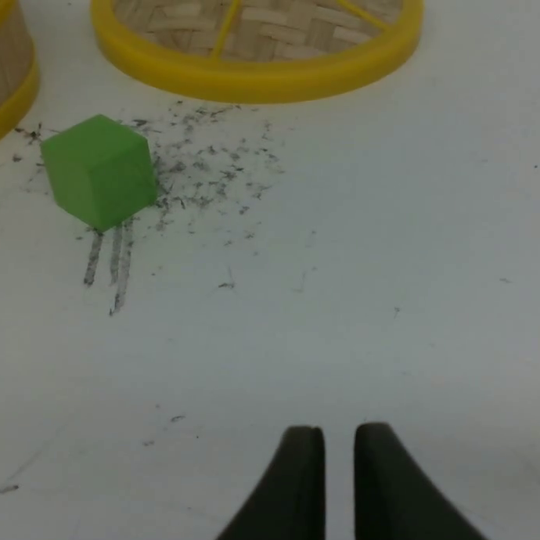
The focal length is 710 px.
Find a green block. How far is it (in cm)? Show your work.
Pixel: (96, 155)
Edges: (79, 123), (124, 220)
Span in pixels = √((124 − 79)² + (220 − 123)²) = 107 px
Physical span ≈ 4.8 cm
Depth = focal length × physical span ÷ span in pixels = 710 × 4.8 ÷ 107 = 31.9 cm
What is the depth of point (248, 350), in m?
0.28
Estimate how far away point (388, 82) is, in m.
0.44
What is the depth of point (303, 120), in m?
0.40
